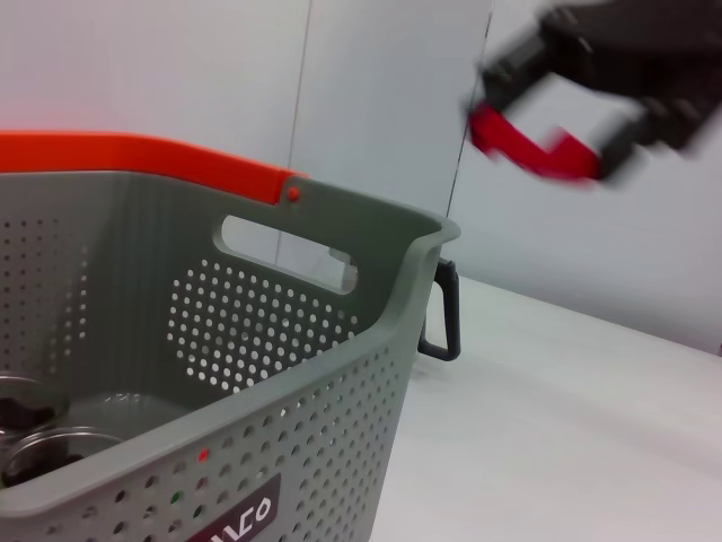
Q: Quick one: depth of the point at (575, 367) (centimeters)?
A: 72.6cm.
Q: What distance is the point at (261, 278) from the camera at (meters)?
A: 0.450m.
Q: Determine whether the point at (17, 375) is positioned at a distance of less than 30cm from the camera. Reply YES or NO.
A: NO.
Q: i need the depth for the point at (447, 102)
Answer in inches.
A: 35.4in.
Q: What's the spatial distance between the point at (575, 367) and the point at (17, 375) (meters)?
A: 0.532m.
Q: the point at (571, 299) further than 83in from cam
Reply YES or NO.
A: NO.
